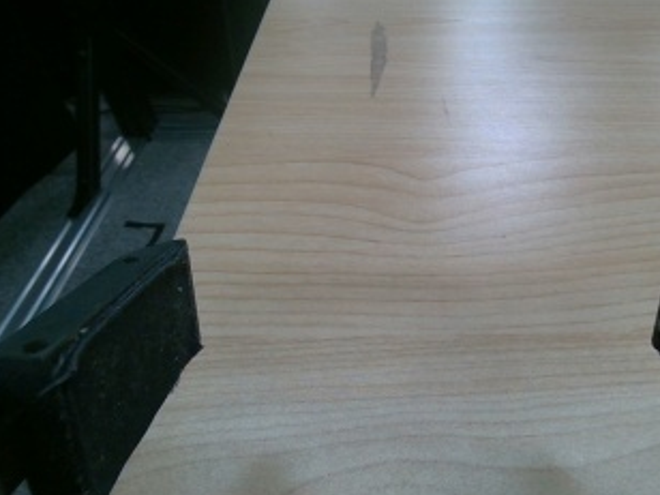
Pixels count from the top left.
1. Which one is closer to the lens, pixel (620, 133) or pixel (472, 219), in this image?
pixel (472, 219)
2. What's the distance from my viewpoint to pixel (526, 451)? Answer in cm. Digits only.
12.7
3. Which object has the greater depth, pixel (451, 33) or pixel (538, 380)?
pixel (451, 33)
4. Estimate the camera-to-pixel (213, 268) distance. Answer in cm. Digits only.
18.6
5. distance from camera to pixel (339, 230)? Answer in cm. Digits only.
19.3
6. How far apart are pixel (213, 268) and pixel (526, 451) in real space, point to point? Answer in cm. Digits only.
12.7
